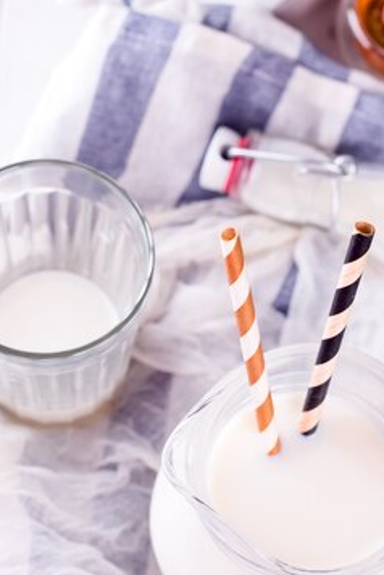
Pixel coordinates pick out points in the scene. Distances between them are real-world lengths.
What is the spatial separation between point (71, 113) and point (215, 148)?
0.09 metres

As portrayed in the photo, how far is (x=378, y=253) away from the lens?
0.91 metres

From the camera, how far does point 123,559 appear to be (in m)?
0.85

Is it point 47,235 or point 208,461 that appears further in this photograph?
point 47,235

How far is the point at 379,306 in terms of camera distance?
2.95 ft

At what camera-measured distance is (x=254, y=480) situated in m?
0.76

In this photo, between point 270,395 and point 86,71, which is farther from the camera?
point 86,71

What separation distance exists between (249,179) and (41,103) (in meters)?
0.14

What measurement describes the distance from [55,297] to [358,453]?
22cm

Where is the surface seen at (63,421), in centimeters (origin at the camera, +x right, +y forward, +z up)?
(-8, 89, -8)

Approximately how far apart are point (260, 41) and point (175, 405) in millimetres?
235

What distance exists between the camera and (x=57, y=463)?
0.87 meters

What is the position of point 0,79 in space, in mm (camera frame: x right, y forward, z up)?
(-132, 1027, 144)

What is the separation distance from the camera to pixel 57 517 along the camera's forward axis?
2.75 feet

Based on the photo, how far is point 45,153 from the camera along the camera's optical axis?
2.95 feet

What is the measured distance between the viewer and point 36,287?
0.89m

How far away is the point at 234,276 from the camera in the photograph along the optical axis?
0.66 m

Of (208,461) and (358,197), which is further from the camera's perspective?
(358,197)

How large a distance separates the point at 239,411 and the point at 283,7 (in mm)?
308

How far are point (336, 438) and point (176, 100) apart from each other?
26 centimetres

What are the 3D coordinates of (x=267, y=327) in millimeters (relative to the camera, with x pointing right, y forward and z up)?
(46, 909, -25)
